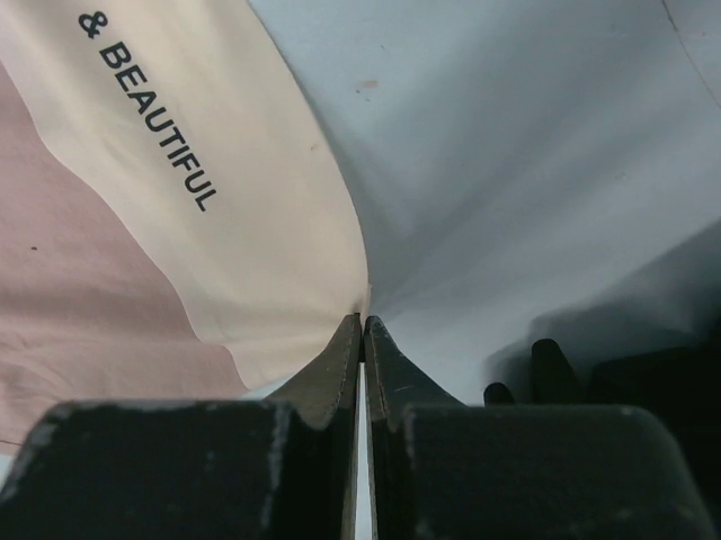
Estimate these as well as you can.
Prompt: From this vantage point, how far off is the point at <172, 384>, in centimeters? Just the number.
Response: 18.0

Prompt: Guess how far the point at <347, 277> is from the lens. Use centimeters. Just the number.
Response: 15.3

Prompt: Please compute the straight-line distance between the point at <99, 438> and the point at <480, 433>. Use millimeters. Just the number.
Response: 29

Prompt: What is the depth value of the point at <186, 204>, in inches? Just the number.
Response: 5.5

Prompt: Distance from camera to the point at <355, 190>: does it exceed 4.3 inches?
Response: yes

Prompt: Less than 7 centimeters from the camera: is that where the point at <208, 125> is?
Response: no

